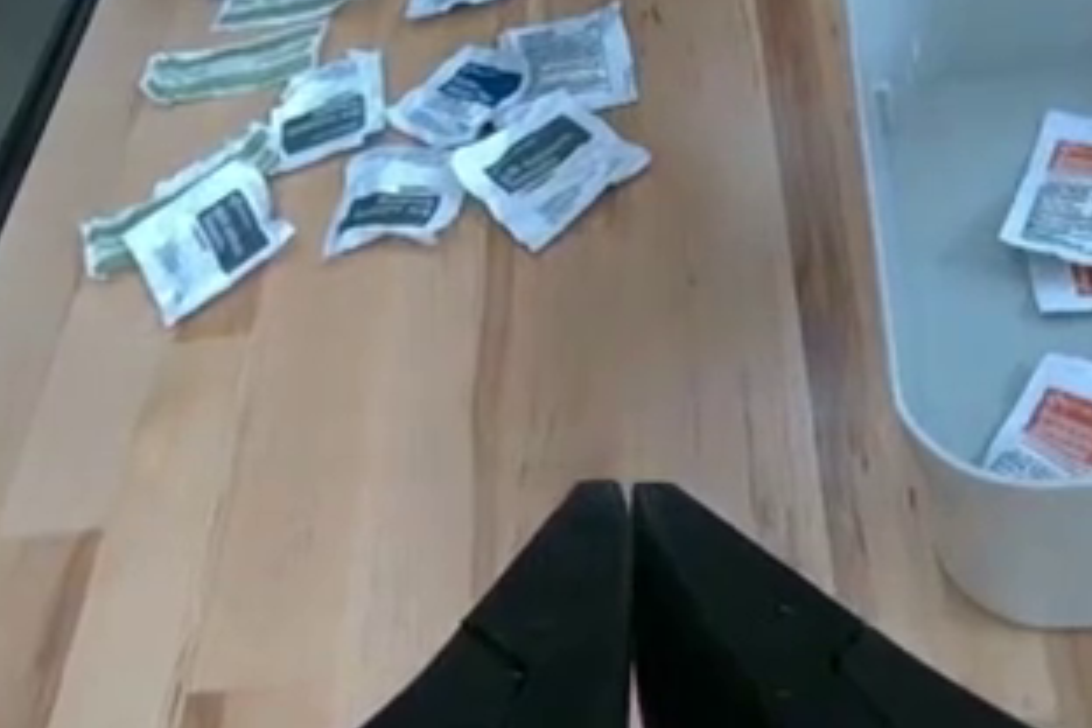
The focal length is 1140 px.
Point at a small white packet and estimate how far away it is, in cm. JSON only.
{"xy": [554, 155], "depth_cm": 39.1}
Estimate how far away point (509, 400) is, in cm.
33.8
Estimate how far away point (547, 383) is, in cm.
33.8
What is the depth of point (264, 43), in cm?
48.8
